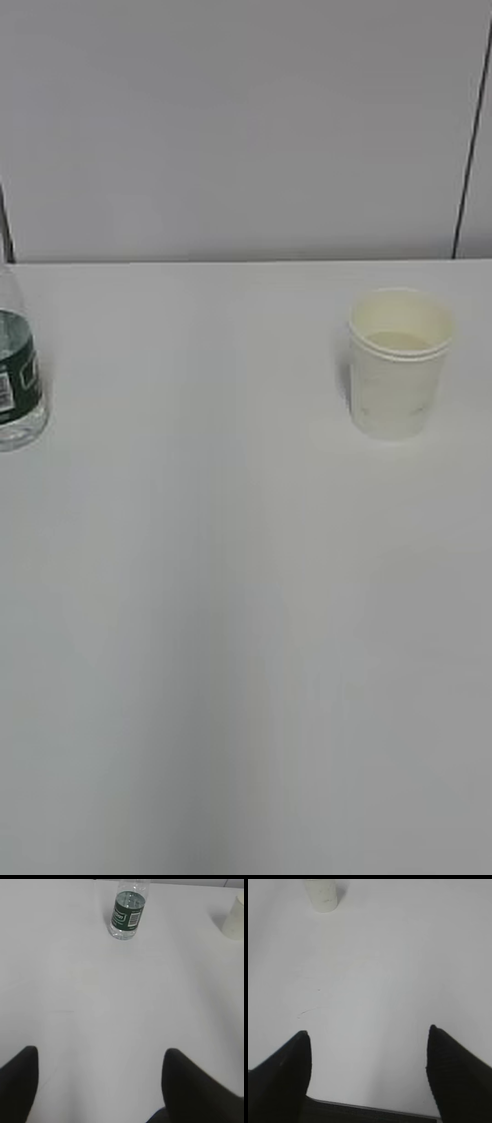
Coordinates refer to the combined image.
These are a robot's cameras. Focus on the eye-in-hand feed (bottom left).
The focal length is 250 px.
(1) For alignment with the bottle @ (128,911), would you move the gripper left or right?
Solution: My answer: right.
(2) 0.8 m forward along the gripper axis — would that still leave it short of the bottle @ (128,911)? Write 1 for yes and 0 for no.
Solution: 0
